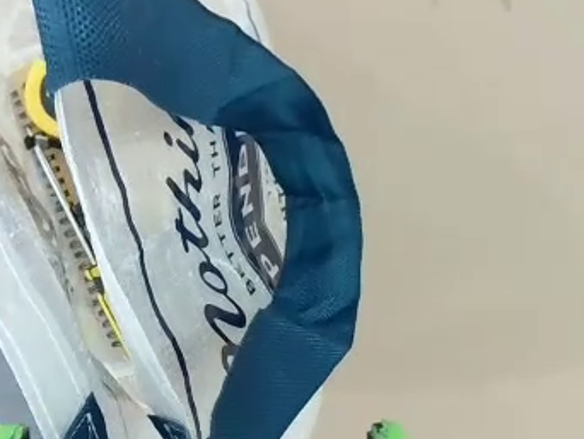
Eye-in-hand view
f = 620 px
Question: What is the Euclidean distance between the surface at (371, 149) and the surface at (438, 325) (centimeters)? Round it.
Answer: around 14 centimeters

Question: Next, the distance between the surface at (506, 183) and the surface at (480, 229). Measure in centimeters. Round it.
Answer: around 4 centimeters

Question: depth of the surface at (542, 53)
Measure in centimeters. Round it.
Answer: around 41 centimeters

